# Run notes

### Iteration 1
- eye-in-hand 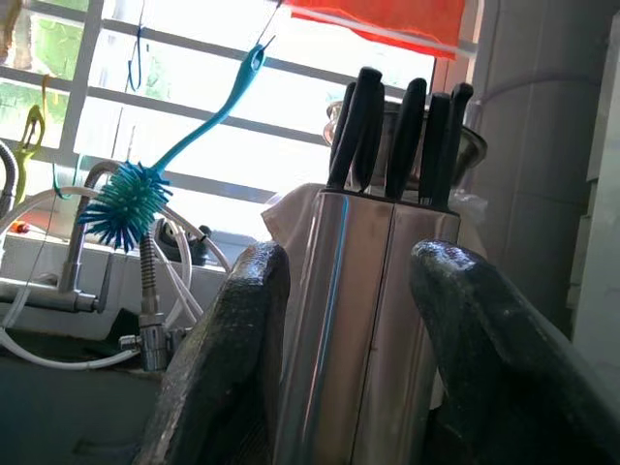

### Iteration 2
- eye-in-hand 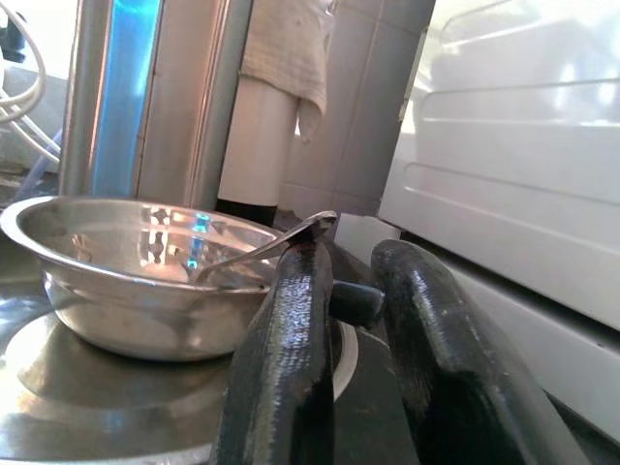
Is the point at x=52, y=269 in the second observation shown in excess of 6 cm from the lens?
Yes
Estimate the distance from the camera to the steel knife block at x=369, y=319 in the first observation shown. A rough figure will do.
Around 27 cm
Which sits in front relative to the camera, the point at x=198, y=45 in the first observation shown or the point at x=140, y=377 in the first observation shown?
The point at x=140, y=377 in the first observation shown
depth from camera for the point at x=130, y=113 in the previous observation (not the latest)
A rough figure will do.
Around 58 cm
